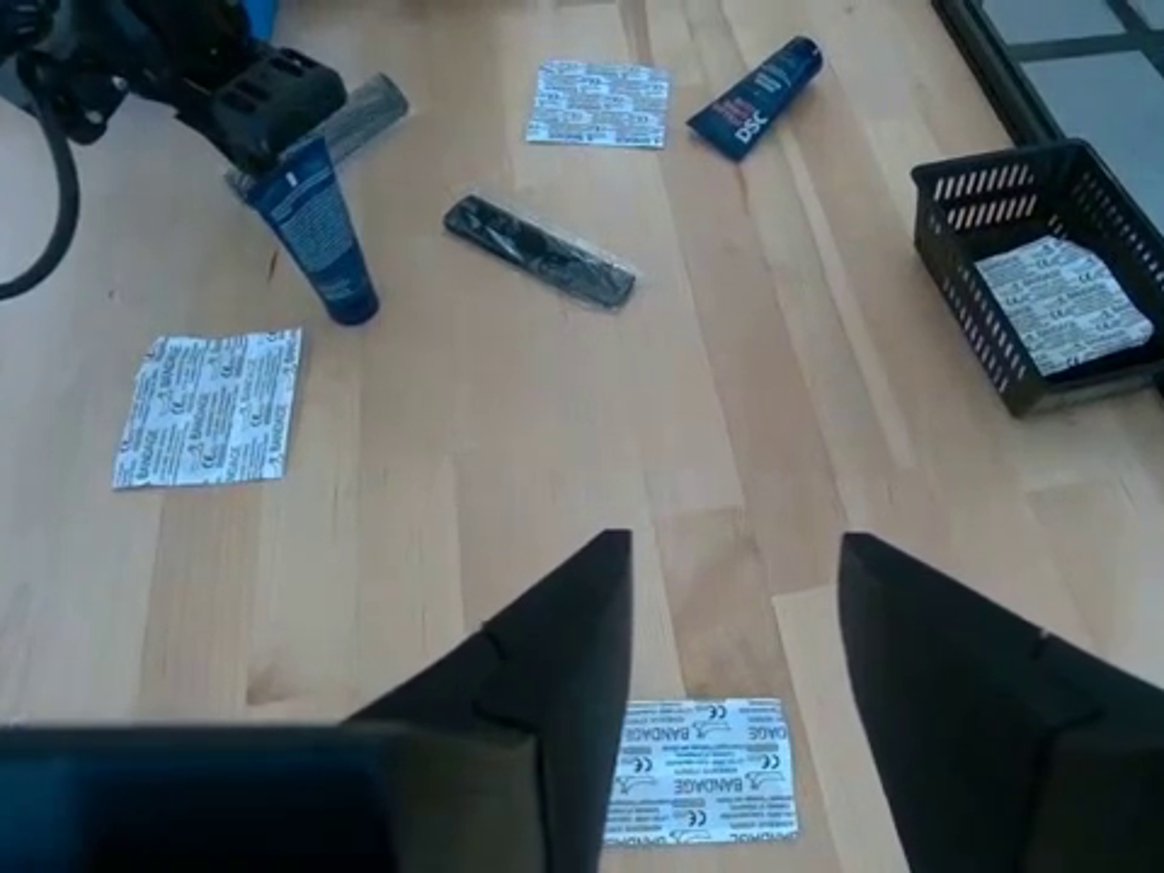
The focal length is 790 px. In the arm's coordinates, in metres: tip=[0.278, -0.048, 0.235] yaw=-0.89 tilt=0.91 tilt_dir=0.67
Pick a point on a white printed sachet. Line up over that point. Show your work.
White printed sachet: at (699, 774)
Going straight down, the gripper lands at: (687, 795)
Gap right in the picture ≈ 0.005 m
Gap up in the picture ≈ 0.008 m
Picture right, in the arm's axes = (cos(yaw), sin(yaw)) = (cos(-0.89), sin(-0.89)) = (0.629, -0.777)
Picture up, in the arm's axes = (-sin(yaw), cos(yaw)) = (0.777, 0.629)
Move = gap right × picture right + gap up × picture up = 0.005 × (0.629, -0.777) + 0.008 × (0.777, 0.629) = (0.009, 0.001) m
Target = tip + move = (0.278, -0.048) + (0.009, 0.001) = (0.287, -0.047) m
Length of the move = √(0.009² + 0.001²) = 0.009 m
Already lined up (within 0.02 m)? 0.009 < 0.02, so yes
